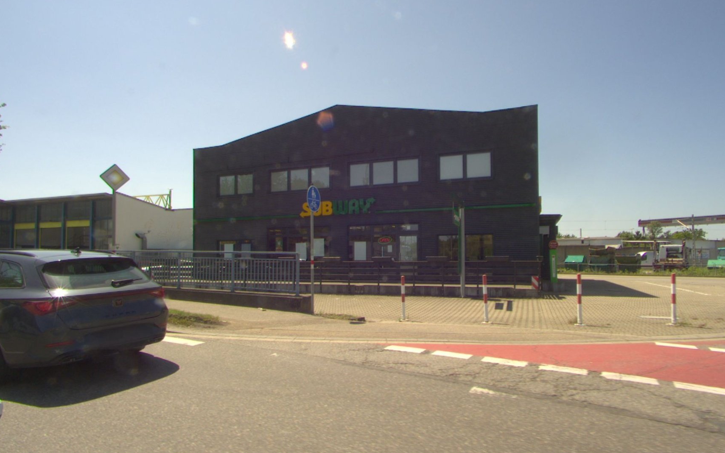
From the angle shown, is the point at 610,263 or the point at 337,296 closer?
the point at 337,296

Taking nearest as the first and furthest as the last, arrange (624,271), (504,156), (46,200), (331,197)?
(504,156) → (331,197) → (46,200) → (624,271)

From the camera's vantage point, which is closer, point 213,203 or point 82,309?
point 82,309

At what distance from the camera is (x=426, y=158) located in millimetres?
18735

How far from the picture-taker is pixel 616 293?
15762mm

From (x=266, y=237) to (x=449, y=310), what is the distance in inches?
494

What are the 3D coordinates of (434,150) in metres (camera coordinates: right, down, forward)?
(3.19, -3.24, 18.54)

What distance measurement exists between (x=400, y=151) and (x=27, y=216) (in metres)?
37.2

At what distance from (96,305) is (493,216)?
50.7 ft

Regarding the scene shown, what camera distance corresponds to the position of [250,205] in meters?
22.2

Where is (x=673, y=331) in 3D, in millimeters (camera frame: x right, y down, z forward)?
(5937, 1916, 7780)

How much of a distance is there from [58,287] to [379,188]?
15.9 m

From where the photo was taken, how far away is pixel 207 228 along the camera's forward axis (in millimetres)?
23067

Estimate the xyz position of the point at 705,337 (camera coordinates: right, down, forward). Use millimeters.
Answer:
(6090, 1890, 7198)

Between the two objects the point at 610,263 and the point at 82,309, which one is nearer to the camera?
the point at 82,309

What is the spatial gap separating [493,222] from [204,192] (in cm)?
1556

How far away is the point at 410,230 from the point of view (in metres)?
18.9

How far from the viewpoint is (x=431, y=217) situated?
725 inches

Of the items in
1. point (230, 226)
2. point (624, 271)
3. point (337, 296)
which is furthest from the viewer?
point (624, 271)

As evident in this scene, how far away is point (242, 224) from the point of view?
22248 mm

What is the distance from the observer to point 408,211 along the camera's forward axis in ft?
61.8

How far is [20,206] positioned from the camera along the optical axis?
3605cm

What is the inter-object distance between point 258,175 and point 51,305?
18.2m
